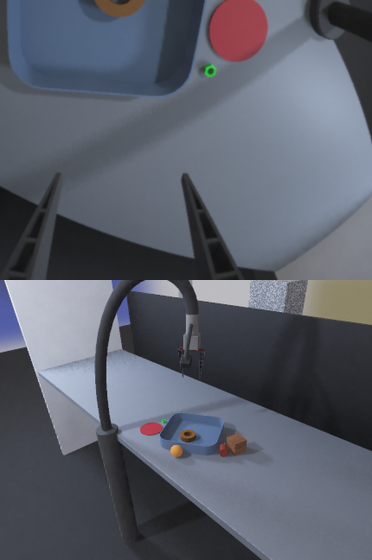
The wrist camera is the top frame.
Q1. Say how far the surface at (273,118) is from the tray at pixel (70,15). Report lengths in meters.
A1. My estimate is 0.368 meters.

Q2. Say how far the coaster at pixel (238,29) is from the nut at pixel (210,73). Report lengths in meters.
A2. My estimate is 0.073 meters.

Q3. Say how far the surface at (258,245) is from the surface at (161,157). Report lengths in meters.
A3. My estimate is 0.558 meters.

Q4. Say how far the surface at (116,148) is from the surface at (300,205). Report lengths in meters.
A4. My estimate is 0.574 meters.

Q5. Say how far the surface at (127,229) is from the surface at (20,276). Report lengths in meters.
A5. My estimate is 0.504 meters.

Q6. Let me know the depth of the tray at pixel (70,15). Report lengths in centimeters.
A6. The camera is 24.8 centimeters from the tray at pixel (70,15).

